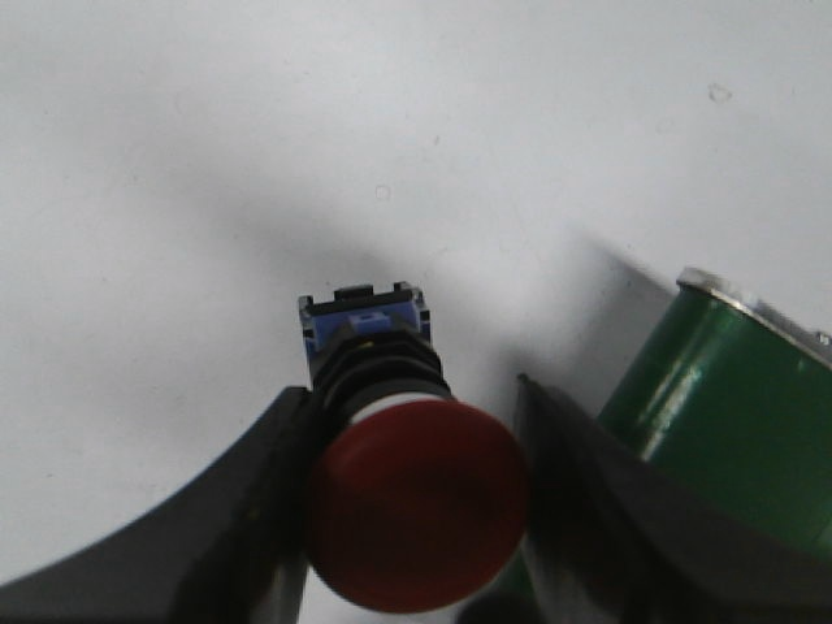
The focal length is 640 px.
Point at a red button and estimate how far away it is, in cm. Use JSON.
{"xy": [417, 494], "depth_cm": 9.9}
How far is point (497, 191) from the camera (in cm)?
22.2
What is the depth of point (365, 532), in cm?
9.9
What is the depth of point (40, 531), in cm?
21.4
